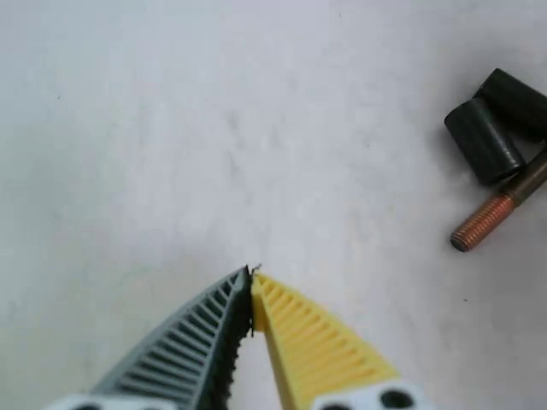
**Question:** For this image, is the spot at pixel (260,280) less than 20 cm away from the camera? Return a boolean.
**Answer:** True

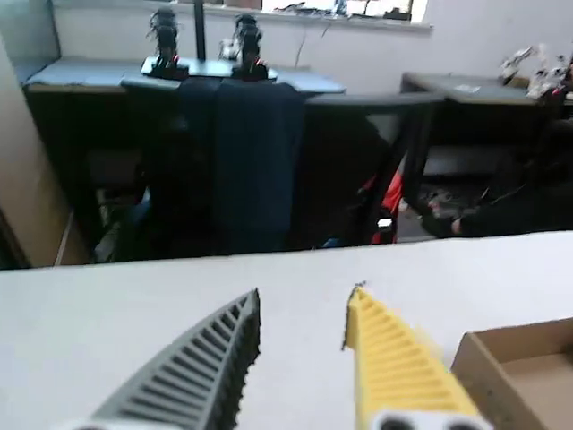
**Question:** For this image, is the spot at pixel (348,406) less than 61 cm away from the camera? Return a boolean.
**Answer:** True

